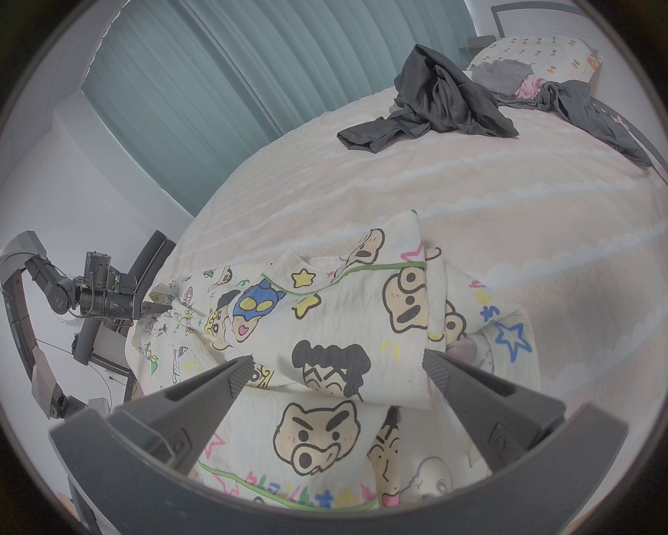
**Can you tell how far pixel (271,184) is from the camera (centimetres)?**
about 42.0 centimetres

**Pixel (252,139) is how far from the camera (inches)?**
about 50.1 inches

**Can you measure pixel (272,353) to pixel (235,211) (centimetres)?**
about 45.3 centimetres

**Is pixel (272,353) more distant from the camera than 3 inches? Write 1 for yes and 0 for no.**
1

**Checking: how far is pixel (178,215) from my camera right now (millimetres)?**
about 1748 millimetres

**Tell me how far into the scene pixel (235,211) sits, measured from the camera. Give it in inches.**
about 17.3 inches

